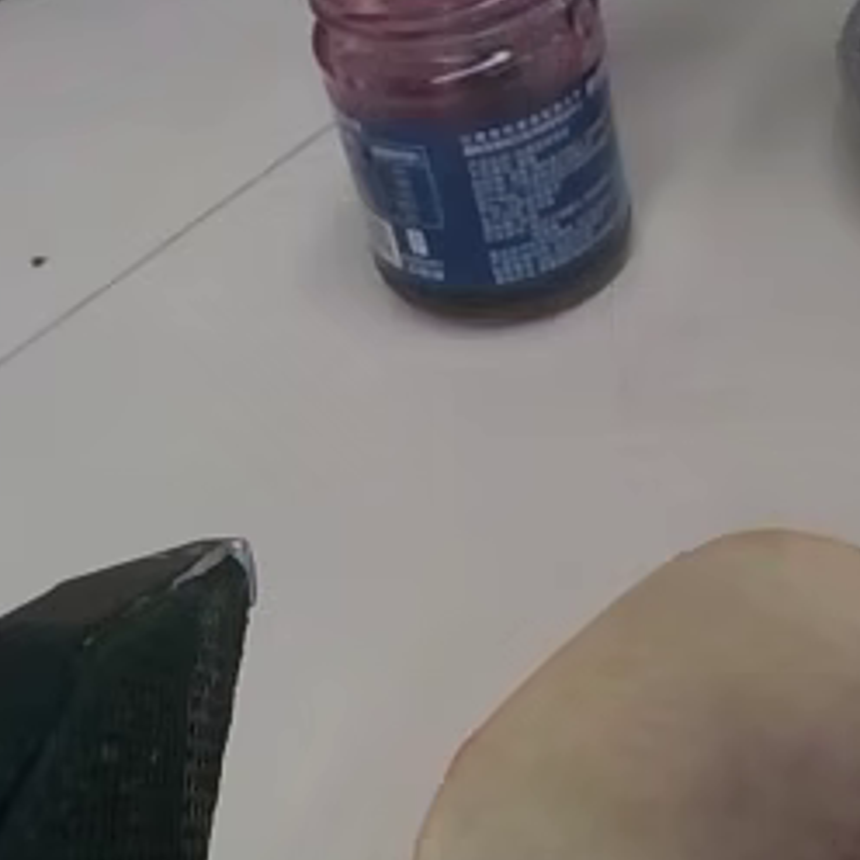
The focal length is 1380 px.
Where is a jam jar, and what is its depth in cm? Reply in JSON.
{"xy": [466, 84], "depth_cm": 25.8}
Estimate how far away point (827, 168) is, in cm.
32.1
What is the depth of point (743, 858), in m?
0.189
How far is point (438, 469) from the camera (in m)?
0.269
